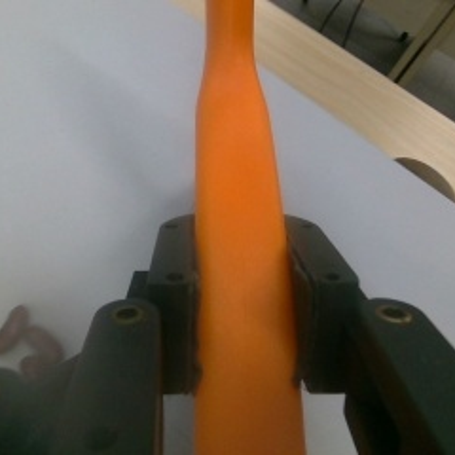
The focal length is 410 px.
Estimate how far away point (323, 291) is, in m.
0.073
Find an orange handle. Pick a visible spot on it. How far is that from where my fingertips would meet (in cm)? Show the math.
Where the fingertips would meet: pixel (232, 250), depth ≈ 11.2 cm
Orange handle: pixel (249, 421), depth ≈ 7.3 cm
Ahead = object depth - fingertip depth = 7.3 - 11.2 = -3.9 cm
Right of the fingertips ≈ 0.0 cm
Down from the fingertips ≈ 2.8 cm
Straight-line distance = √(ahead² + right² + down²) = √((-3.9)² + 0.0² + 2.8²) = 4.8 cm
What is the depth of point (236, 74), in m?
0.095
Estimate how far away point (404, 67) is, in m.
1.214
